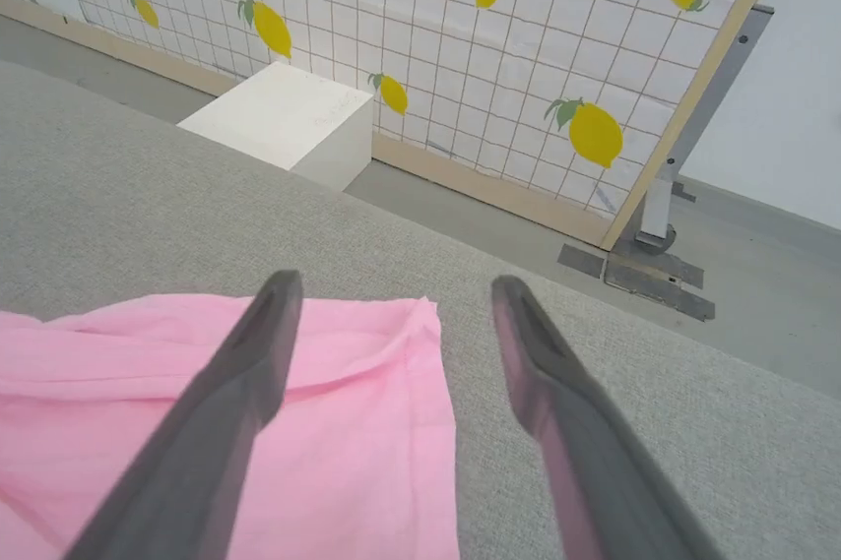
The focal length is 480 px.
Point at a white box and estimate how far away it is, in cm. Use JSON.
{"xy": [286, 120], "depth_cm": 78.9}
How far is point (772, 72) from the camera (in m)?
0.69
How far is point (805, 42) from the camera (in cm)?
64.3
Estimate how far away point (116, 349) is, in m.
0.22
